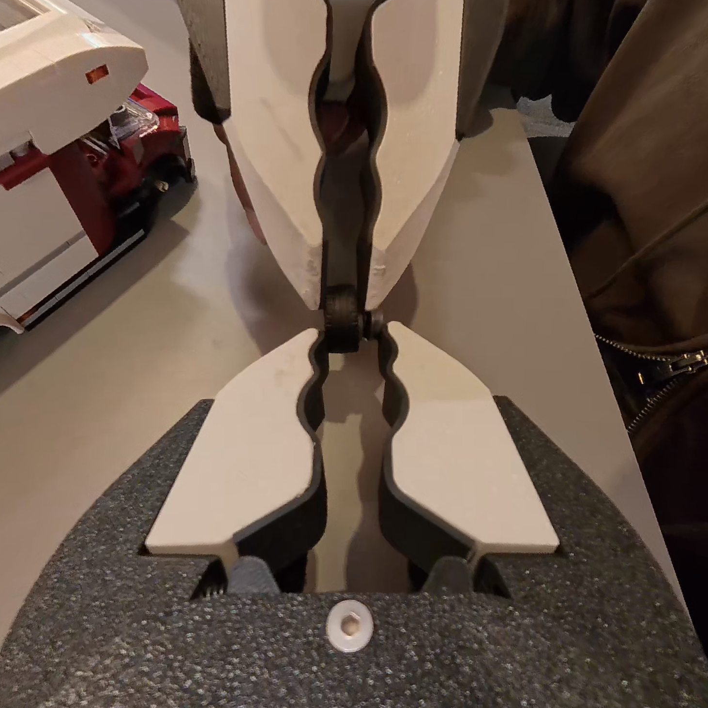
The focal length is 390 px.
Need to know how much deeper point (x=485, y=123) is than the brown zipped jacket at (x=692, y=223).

0.088 m

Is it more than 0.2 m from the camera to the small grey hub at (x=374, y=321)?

No

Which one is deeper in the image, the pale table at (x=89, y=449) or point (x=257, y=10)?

The pale table at (x=89, y=449)

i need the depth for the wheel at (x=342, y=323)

0.126 m

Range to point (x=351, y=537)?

0.153 m

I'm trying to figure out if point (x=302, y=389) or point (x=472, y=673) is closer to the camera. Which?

Point (x=472, y=673)

